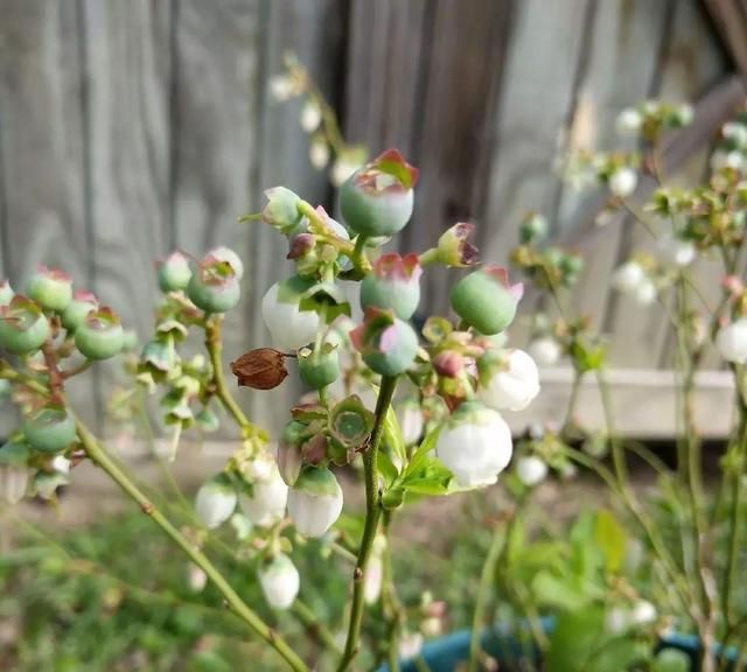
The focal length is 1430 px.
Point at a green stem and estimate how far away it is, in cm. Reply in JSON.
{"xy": [370, 522], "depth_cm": 20.3}
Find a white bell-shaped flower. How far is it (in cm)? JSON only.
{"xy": [475, 445], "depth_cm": 18.5}
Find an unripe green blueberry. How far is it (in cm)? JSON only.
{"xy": [379, 196], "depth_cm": 17.3}
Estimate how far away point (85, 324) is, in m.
0.216
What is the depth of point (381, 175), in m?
0.176
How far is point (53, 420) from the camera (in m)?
0.212
